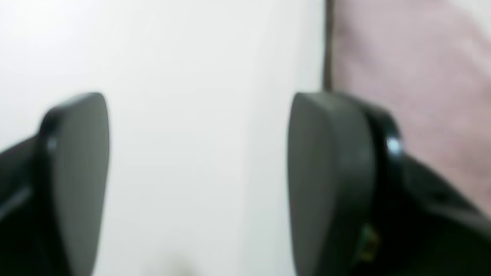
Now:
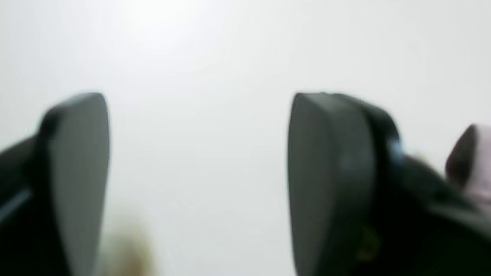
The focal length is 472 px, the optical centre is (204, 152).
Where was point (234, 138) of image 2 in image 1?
out of view
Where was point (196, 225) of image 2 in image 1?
out of view
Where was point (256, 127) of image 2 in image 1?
out of view
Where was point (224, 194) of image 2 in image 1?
out of view
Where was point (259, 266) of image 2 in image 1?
out of view
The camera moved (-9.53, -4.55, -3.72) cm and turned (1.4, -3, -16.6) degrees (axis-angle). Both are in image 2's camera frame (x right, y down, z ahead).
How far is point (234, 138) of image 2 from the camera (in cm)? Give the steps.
Match in image 1: out of view, so can't triangulate
Depth ≈ 19.3 cm
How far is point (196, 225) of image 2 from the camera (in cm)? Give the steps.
Match in image 1: out of view, so can't triangulate
Depth ≈ 18.5 cm
